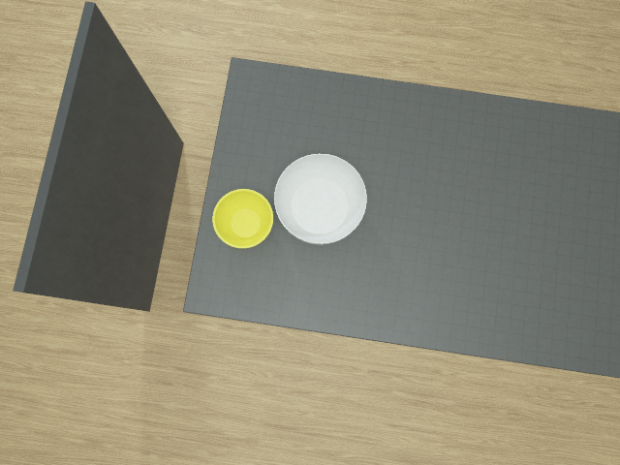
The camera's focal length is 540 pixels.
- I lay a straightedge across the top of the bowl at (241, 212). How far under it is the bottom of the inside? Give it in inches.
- 2 inches
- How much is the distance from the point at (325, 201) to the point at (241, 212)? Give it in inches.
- 7 inches
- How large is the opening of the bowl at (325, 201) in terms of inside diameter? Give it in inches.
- 7 inches
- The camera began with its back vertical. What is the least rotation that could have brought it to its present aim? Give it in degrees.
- 79 deg
